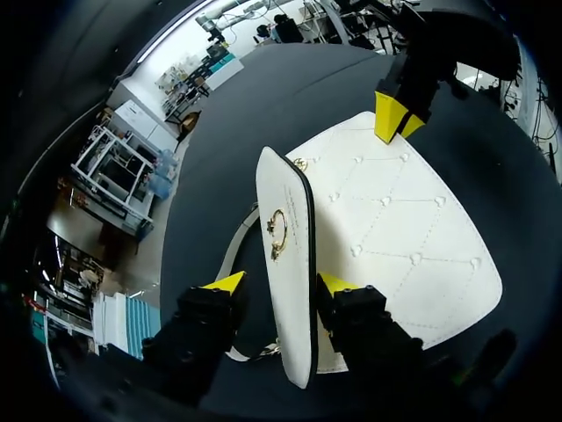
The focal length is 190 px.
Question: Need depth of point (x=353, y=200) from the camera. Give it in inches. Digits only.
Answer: 5.4

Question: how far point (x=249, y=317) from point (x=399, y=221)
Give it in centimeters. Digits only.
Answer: 17.4

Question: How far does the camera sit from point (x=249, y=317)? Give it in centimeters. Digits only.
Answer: 17.8

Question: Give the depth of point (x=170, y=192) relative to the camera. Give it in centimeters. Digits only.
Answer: 276.5

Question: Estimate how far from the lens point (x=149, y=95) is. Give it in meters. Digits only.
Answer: 3.647

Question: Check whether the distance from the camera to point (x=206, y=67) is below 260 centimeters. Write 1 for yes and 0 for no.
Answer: 0

